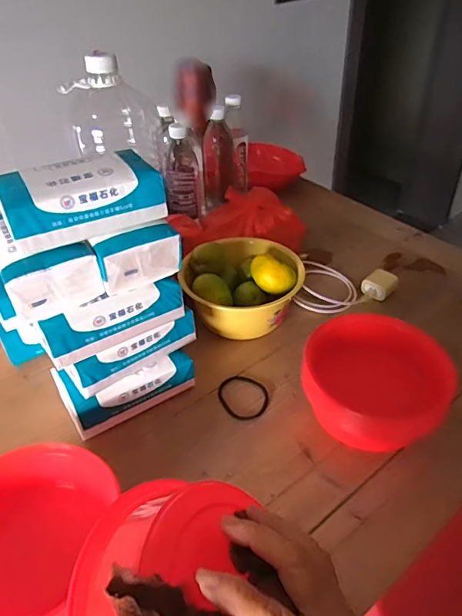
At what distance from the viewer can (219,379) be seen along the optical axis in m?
0.65

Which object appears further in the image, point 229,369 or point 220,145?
point 220,145

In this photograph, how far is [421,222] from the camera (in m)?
2.54

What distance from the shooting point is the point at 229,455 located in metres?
0.55

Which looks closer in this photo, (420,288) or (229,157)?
(420,288)

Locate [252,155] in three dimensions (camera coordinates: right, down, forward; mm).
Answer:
(51, -368, 1114)

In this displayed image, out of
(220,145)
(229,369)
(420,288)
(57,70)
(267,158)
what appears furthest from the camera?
(57,70)

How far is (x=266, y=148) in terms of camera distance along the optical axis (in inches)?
43.85

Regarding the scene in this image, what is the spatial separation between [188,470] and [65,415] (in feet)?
0.61

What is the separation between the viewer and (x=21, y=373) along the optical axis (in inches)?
25.99

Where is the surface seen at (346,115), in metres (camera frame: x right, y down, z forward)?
(0.388, -0.649, 1.557)

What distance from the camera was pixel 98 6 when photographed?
1.47m

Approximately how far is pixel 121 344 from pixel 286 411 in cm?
22.7

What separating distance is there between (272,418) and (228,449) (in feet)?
0.23

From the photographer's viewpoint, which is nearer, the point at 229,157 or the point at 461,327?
the point at 461,327

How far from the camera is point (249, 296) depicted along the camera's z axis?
0.70m

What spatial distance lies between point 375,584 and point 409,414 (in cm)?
17.7

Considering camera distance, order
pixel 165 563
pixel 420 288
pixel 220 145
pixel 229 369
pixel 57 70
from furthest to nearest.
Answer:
1. pixel 57 70
2. pixel 220 145
3. pixel 420 288
4. pixel 229 369
5. pixel 165 563

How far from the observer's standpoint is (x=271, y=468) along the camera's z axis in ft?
1.77

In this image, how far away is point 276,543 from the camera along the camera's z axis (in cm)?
28.1

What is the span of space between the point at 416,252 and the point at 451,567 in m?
0.53

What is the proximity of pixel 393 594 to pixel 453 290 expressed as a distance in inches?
18.02

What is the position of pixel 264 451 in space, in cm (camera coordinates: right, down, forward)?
(4.0, 17.3, 55.6)
